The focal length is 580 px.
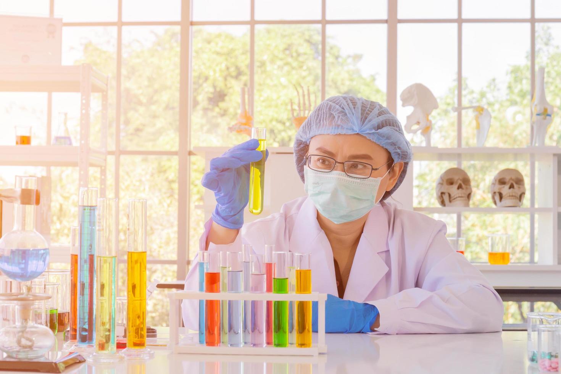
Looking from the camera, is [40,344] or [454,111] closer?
[40,344]

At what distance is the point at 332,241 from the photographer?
6.06ft

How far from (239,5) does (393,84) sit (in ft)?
3.63

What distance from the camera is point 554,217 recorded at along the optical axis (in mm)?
3080

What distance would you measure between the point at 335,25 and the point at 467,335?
2709 millimetres

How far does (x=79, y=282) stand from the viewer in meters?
1.05

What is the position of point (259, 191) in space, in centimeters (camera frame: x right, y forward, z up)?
(-5, 130, -1)

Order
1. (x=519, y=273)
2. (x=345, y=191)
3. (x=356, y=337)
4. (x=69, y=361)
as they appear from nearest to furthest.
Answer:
(x=69, y=361) < (x=356, y=337) < (x=345, y=191) < (x=519, y=273)

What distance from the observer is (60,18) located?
111 inches

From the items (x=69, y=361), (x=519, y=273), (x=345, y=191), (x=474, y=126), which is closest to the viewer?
(x=69, y=361)

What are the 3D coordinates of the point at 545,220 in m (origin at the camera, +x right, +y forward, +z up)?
(1.46, 3.20, -0.18)

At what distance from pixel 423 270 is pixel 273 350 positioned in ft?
2.73

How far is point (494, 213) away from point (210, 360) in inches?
113

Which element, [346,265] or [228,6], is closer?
[346,265]

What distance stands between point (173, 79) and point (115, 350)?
2930mm

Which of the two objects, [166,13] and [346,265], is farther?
[166,13]

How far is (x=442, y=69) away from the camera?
11.8 ft

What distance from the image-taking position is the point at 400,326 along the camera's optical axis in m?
1.35

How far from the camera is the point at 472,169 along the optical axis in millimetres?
3656

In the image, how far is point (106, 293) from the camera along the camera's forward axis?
1008mm

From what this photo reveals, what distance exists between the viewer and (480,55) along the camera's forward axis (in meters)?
3.61

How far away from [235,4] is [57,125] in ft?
4.73

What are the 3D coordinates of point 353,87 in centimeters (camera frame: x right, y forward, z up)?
(46, 367, 63)
